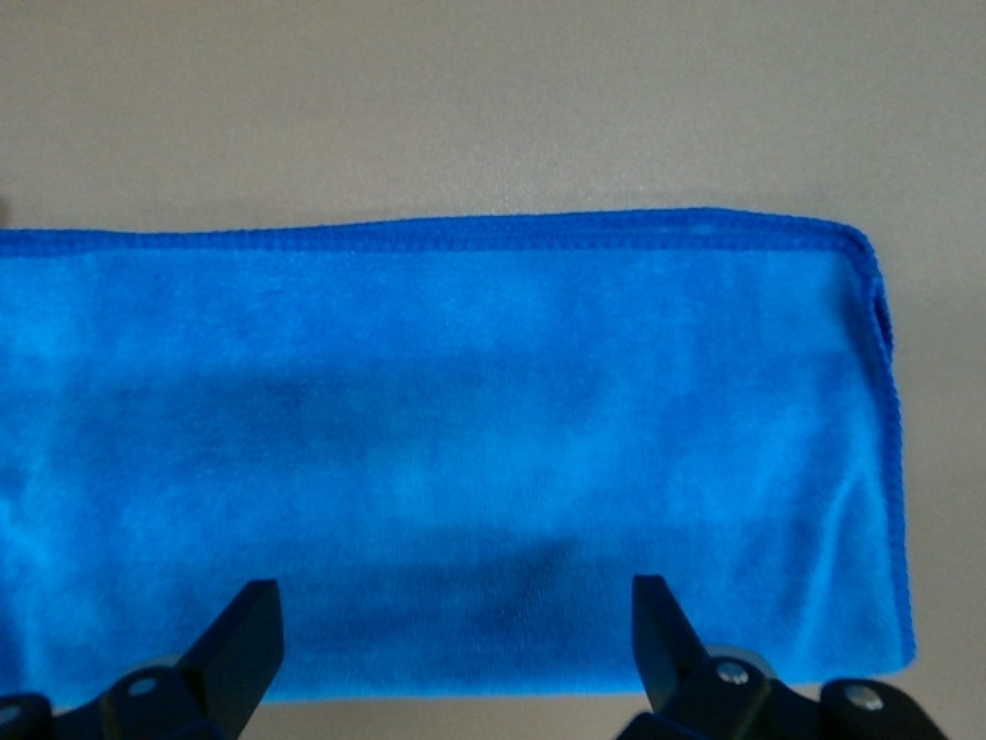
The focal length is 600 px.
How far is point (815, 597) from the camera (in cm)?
18.9
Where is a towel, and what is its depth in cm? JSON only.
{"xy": [461, 417], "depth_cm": 18.5}
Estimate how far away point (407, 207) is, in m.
0.183
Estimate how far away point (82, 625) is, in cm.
18.7
